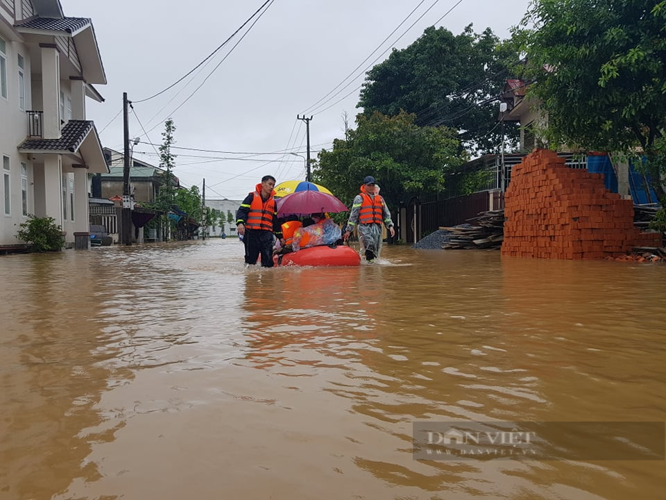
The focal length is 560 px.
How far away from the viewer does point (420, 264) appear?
12273mm

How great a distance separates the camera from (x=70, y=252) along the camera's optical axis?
62.0 feet

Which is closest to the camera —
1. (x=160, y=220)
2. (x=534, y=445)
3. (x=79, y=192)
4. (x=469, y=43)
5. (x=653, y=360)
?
(x=534, y=445)

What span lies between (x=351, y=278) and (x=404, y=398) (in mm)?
5997

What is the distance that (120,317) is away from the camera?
4.93m

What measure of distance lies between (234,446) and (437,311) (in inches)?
131

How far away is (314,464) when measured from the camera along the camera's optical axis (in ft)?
6.14

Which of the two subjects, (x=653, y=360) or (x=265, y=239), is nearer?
(x=653, y=360)

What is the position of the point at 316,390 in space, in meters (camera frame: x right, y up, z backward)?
(-0.08, -0.67, -2.69)

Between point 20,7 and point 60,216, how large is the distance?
22.7 ft

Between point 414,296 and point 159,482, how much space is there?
476cm

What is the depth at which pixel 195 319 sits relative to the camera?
4762 millimetres

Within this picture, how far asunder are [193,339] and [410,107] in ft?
104

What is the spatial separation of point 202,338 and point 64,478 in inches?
84.2

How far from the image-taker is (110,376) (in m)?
2.95

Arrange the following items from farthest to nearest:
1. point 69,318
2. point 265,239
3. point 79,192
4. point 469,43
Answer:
point 469,43 → point 79,192 → point 265,239 → point 69,318

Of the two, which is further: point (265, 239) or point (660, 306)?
point (265, 239)

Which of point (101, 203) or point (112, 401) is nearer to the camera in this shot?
point (112, 401)

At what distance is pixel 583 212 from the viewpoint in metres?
12.6

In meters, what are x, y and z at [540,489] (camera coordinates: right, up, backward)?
(0.62, -0.71, -1.68)

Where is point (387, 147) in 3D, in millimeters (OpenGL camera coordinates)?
(2573, 4834, -26562)

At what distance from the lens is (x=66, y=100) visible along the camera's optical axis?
78.0 ft

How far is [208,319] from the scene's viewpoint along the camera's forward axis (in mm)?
4707
